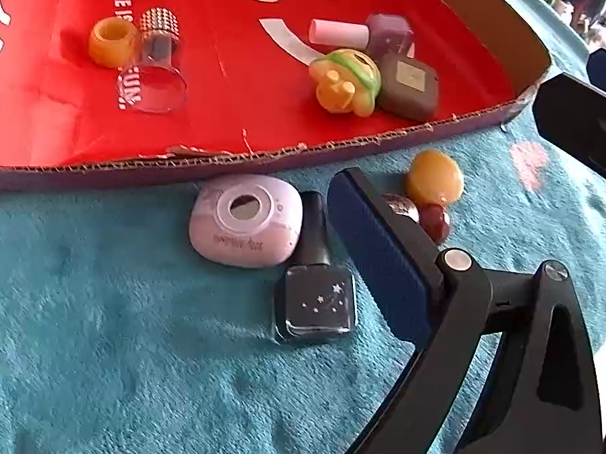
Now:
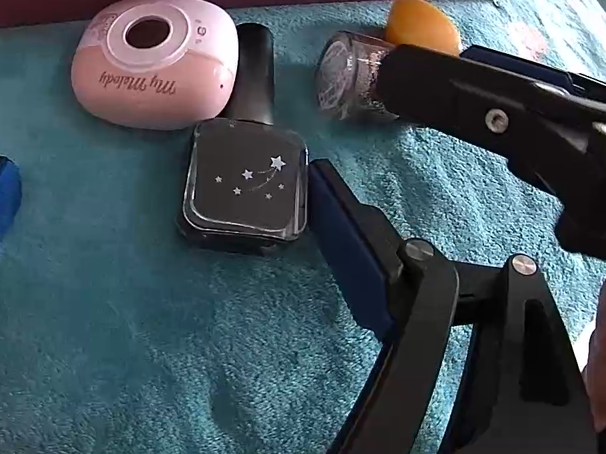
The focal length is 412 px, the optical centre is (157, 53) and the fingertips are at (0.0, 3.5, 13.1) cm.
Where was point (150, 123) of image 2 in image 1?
[245, 264]
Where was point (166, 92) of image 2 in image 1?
[257, 248]
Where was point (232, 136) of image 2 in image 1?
[307, 277]
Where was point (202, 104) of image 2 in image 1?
[279, 254]
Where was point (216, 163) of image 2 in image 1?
[300, 296]
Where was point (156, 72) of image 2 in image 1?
[251, 237]
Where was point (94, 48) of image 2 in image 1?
[207, 216]
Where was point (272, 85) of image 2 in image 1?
[325, 232]
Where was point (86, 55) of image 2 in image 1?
[201, 220]
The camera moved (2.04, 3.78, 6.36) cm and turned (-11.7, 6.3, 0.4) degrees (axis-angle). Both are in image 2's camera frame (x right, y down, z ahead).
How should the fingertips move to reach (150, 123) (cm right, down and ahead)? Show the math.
Match in image 1: (245, 264)
Lens distortion: too large to triangulate
Depth by eye ≈ 11.8 cm
Right of the camera = (x − centre x) × depth ÷ focal length = (150 − 157) × 11.8 ÷ 412 = -0.2 cm
Down from the camera = (y − centre y) × depth ÷ focal length = (123 − 53) × 11.8 ÷ 412 = 2.0 cm
Offset = (right, down, depth) − fingertips = (-0.2, 2.0, 11.8) − (0.0, 3.5, 13.1) = (-0.2, -1.5, -1.3) cm
Would closing now pinch that exact spot? maybe
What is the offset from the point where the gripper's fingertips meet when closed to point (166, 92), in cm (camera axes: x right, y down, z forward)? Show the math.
Match in image 1: (257, 248)
Lens distortion: too large to triangulate
Depth by eye ≈ 11.3 cm
Right of the camera = (x − centre x) × depth ÷ focal length = (166 − 157) × 11.3 ÷ 412 = 0.2 cm
Down from the camera = (y − centre y) × depth ÷ focal length = (92 − 53) × 11.3 ÷ 412 = 1.1 cm
Offset = (right, down, depth) − fingertips = (0.2, 1.1, 11.3) − (0.0, 3.5, 13.1) = (0.2, -2.4, -1.8) cm
Would closing now pinch that exact spot? no
